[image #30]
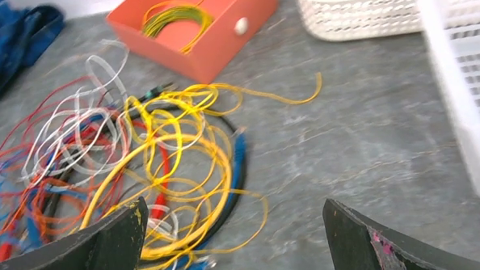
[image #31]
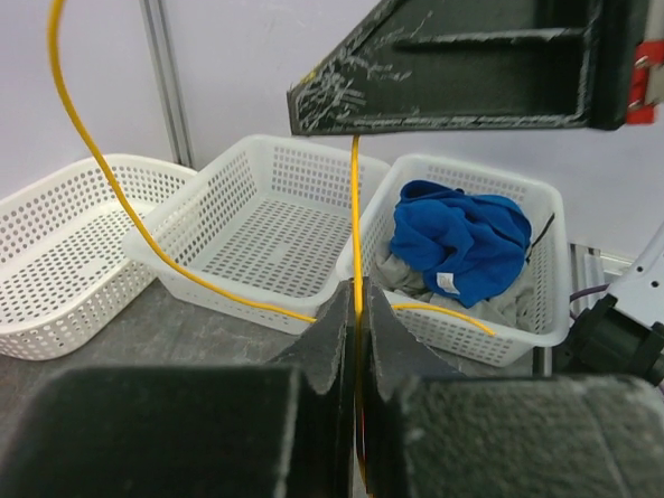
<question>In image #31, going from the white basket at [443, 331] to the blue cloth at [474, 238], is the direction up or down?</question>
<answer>Up</answer>
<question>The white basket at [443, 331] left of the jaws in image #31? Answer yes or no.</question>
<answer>No</answer>
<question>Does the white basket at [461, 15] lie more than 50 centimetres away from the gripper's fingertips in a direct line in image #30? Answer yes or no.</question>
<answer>No</answer>
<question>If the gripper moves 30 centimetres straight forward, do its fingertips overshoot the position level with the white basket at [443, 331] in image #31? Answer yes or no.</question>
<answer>Yes</answer>
